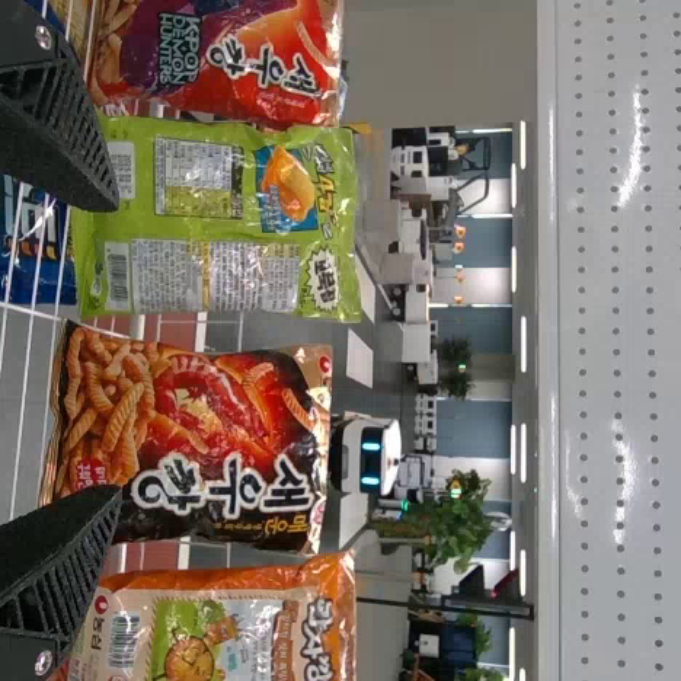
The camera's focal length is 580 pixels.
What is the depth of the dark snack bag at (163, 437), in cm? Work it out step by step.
Real span ≈ 19.7 cm
Endpoints: (56, 428), (327, 453)
Span in the image = √((327 − 56)² + (453 − 428)²) = 272 px
Depth = focal length × real span ÷ span in the image = 580 × 19.7 ÷ 272 = 42.0 cm
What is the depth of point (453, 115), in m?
2.31
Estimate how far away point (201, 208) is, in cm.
42.9
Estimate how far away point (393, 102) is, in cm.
226.4
